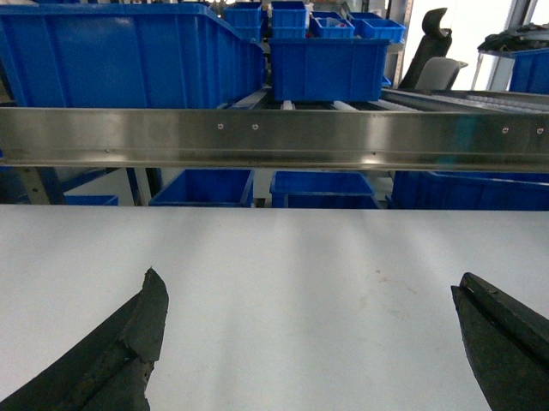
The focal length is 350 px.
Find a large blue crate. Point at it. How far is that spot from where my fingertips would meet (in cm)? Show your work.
Where the fingertips would meet: pixel (313, 292), depth ~ 10.0 cm
Large blue crate: pixel (311, 68), depth ~ 97.2 cm
Forward = object depth - fingertip depth = 97.2 - 10.0 = 87.2 cm
Right of the fingertips ~ 7.0 cm
Down from the fingertips ~ -42.8 cm
Straight-line distance = sqrt(forward**2 + right**2 + down**2) = sqrt(87.2**2 + 7.0**2 + (-42.8)**2) = 97.4 cm
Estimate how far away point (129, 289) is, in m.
0.458
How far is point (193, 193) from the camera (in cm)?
157.8
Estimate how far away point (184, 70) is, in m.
0.541
